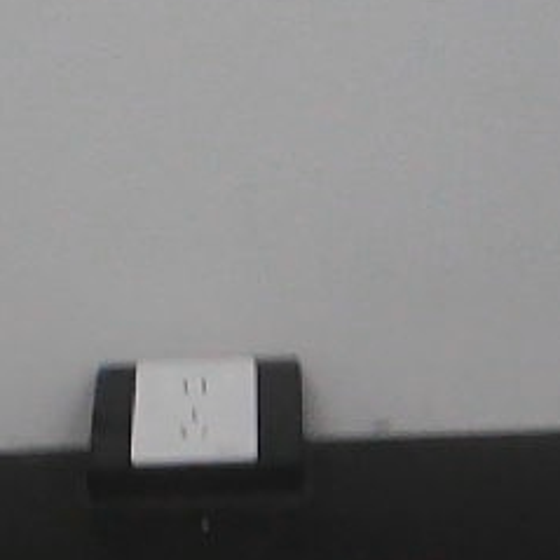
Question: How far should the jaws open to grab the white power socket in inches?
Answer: 3.3 inches

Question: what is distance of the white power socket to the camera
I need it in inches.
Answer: 31.1 inches

